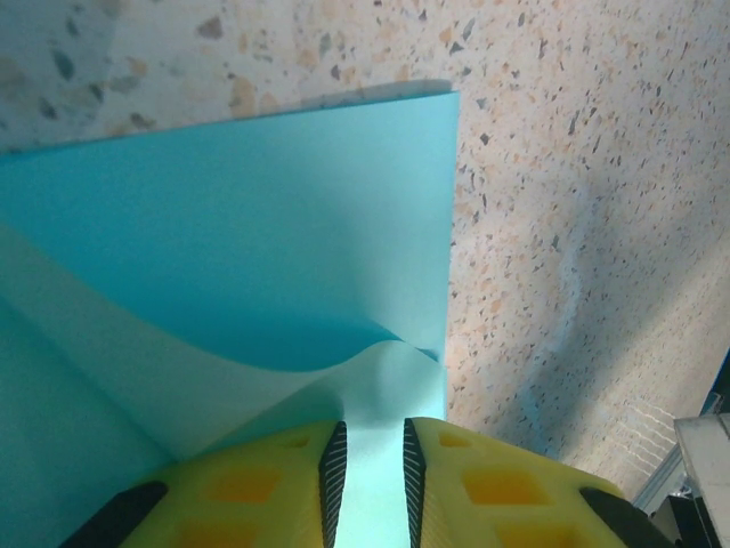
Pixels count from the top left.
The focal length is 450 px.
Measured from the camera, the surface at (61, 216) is 49 millimetres away.
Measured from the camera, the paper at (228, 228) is 62 millimetres away.
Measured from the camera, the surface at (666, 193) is 169 millimetres away.
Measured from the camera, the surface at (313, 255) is 72 millimetres away.
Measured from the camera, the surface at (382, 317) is 88 millimetres away.
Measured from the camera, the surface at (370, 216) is 77 millimetres away.
